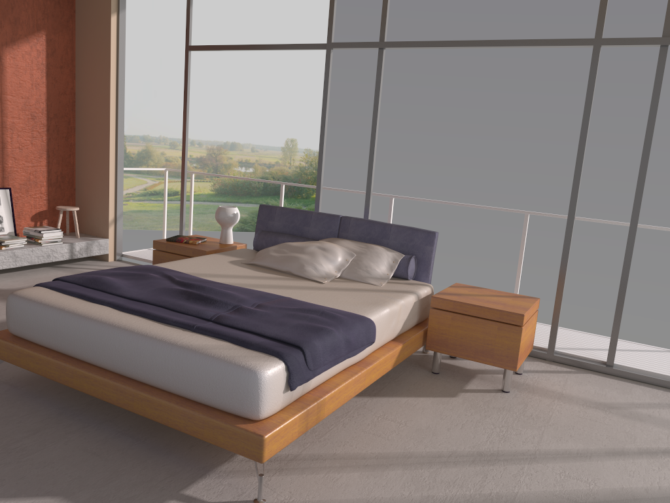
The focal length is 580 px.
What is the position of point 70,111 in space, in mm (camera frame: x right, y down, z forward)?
(-3038, -1611, 6661)

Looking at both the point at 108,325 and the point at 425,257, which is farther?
the point at 425,257

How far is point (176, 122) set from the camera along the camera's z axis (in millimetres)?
22796

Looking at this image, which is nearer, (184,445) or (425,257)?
(184,445)

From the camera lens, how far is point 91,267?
21.0 feet

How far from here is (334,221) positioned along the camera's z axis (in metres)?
4.86

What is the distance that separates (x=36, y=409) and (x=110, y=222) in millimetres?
3859

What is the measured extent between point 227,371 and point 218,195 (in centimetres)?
2204

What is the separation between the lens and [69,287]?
11.2ft

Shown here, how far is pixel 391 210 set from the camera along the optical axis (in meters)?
5.89

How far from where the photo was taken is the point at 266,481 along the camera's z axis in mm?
2645

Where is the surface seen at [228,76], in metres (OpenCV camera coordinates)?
(-4.27, -6.99, 23.17)

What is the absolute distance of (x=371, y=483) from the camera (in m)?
2.69

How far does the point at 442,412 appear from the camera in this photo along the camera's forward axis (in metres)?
3.49

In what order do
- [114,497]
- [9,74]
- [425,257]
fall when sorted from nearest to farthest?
[114,497] < [425,257] < [9,74]

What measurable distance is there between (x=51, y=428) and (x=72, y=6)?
17.3 ft

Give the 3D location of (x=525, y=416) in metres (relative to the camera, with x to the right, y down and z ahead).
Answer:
(1.16, 1.00, 3.54)

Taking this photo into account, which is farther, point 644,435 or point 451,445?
point 644,435

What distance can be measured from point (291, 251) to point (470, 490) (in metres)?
2.26

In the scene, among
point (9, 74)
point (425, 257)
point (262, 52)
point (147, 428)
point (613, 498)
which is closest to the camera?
point (613, 498)

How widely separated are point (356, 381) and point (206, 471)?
0.91m

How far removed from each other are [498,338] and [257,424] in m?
1.91

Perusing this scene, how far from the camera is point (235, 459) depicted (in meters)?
2.80
